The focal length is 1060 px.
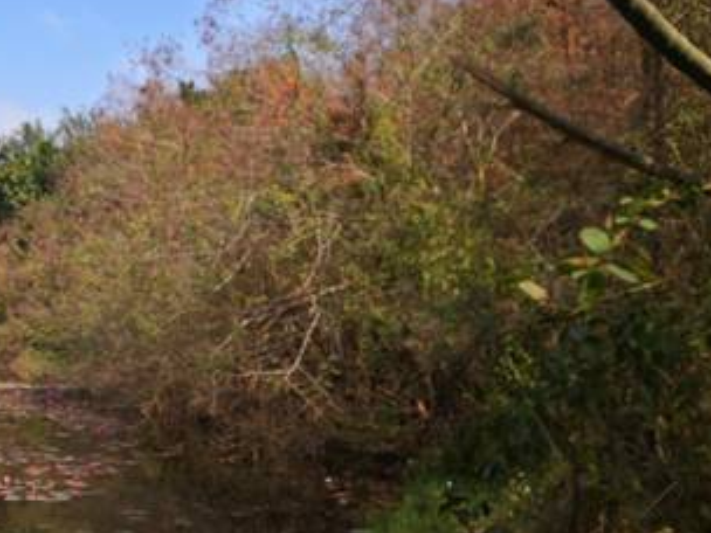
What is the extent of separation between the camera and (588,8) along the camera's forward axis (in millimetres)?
10142

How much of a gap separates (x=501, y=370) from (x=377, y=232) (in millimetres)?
6102

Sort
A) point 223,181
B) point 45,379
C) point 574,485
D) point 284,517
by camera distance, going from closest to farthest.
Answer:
1. point 574,485
2. point 284,517
3. point 223,181
4. point 45,379

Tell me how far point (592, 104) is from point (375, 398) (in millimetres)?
4656

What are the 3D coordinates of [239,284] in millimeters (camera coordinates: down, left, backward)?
(206, 1367, -12522)

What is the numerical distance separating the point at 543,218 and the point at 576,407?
4.49 metres

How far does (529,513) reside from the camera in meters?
4.62

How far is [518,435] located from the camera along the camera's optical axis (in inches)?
163

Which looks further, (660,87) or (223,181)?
(223,181)

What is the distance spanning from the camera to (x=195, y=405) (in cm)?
1381

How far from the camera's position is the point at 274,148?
41.2 feet

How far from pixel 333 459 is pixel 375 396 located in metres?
2.08

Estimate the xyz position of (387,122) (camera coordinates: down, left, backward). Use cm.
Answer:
(-148, -31, -1136)

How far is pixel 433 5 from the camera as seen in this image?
42.5 ft

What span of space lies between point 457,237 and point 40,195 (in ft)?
108

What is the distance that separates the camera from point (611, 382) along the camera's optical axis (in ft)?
13.3

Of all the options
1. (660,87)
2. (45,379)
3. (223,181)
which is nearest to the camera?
(660,87)

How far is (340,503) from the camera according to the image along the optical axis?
1193 cm

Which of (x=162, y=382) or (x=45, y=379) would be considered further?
(x=45, y=379)

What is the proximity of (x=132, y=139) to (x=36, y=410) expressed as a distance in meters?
6.97

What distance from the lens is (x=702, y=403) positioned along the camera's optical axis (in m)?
4.09

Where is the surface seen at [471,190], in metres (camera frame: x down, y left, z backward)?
(-0.65, -1.00, -9.62)

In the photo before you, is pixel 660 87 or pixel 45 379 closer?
pixel 660 87
